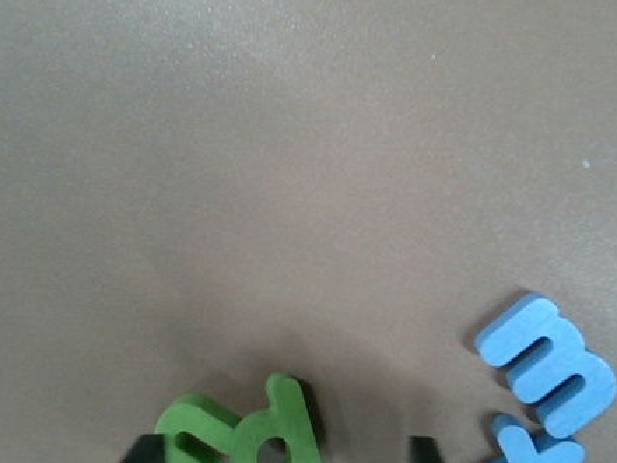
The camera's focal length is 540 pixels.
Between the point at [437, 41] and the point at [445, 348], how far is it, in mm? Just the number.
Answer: 84
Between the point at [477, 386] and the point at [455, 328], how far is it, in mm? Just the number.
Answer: 19
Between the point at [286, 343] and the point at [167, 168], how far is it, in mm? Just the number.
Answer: 61
